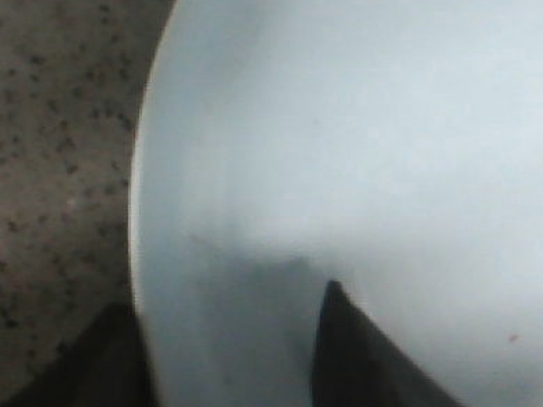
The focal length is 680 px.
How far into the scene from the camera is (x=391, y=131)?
0.434 ft

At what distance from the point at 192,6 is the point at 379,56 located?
3.7 centimetres

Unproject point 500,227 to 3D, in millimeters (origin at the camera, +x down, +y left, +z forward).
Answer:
(5, -44, 134)

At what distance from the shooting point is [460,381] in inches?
5.23

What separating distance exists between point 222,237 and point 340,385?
0.110ft

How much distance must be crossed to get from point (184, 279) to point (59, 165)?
0.031 meters

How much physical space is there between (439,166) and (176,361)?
2.41 inches

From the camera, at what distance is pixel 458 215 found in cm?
13.3

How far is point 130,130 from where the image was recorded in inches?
4.98

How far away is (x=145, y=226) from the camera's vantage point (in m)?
0.120

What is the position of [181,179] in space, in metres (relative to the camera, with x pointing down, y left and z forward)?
(-0.004, 0.016, 0.122)

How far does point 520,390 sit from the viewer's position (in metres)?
0.134

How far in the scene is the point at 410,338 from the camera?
0.432 ft

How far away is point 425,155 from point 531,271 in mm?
30

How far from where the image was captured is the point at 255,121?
0.416 ft

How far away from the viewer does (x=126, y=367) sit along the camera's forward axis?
109mm

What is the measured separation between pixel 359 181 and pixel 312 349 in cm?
3.3

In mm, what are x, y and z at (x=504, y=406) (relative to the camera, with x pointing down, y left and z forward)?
(39, -44, 134)
